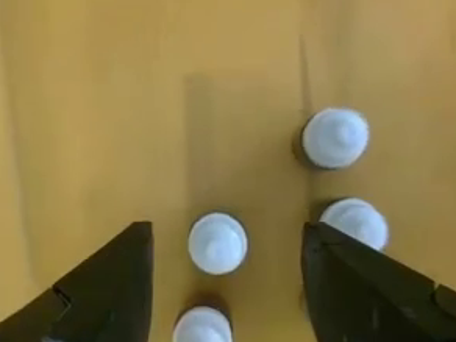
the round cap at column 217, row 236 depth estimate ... 141 mm
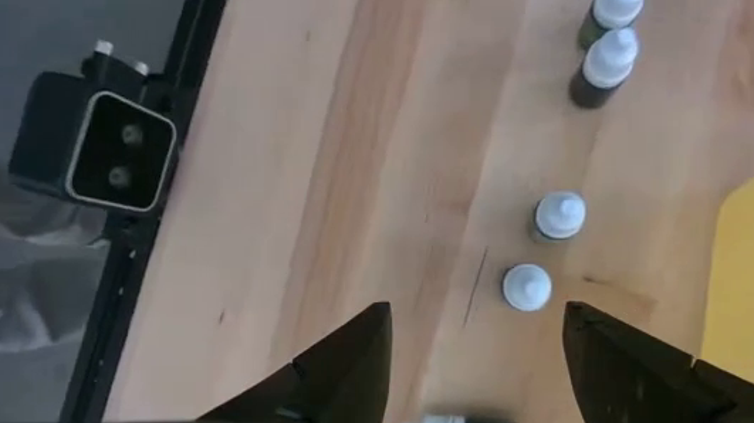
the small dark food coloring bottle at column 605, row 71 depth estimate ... 178 mm
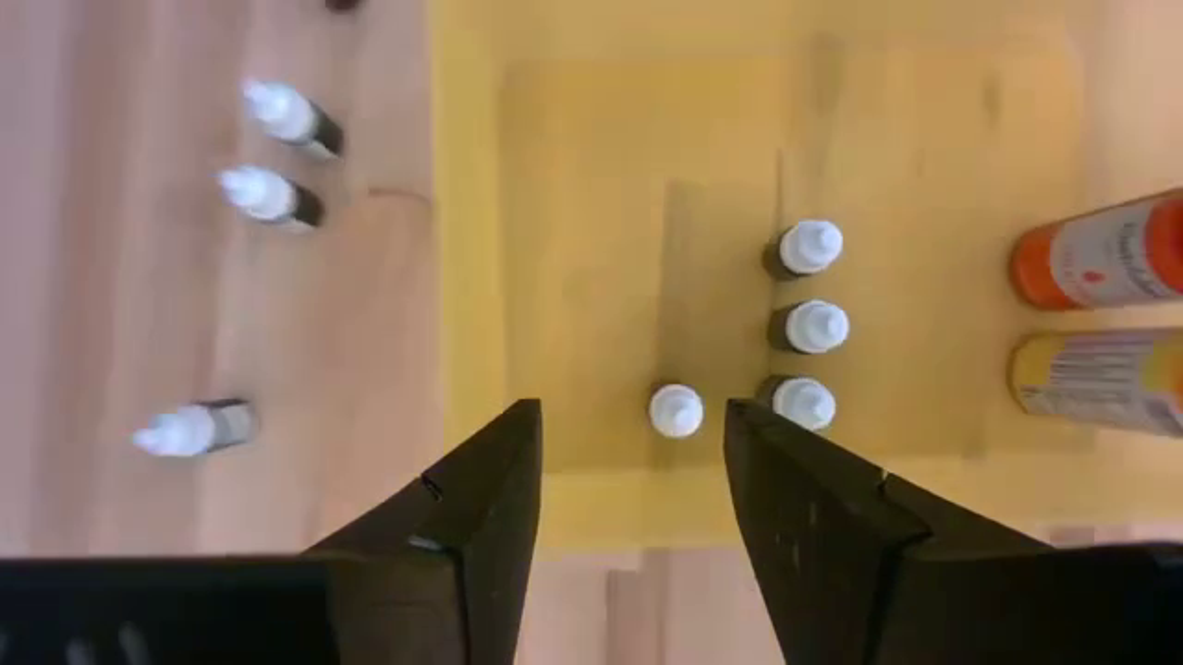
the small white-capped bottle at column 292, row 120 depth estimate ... 211 mm
